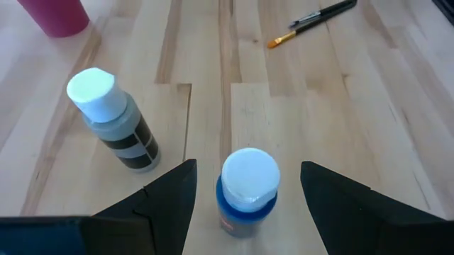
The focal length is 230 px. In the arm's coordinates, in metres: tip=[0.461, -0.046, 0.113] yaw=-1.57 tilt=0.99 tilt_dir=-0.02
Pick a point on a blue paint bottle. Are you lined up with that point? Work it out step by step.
Blue paint bottle: pixel (247, 190)
Where the gripper would land if lowered vertically: (250, 169)
Gap right in the image ≈ -0.002 m
Gap up in the image ≈ -0.011 m
Image right, in the arm's axes = (cos(yaw), sin(yaw)) = (cos(-1.57), sin(-1.57)) = (0.001, -1.000)
Image up, in the arm's axes = (-sin(yaw), cos(yaw)) = (1.000, 0.001)
Move = gap right × image right + gap up × image up = -0.002 × (0.001, -1.000) + (-0.011) × (1.000, 0.001) = (-0.011, 0.002) m
New position = tip + move = (0.461, -0.046) + (-0.011, 0.002) = (0.450, -0.044) m
Length of the move = √((-0.011)² + 0.002²) = 0.011 m
Lined up (within 0.02 m)? 0.011 < 0.02, so yes
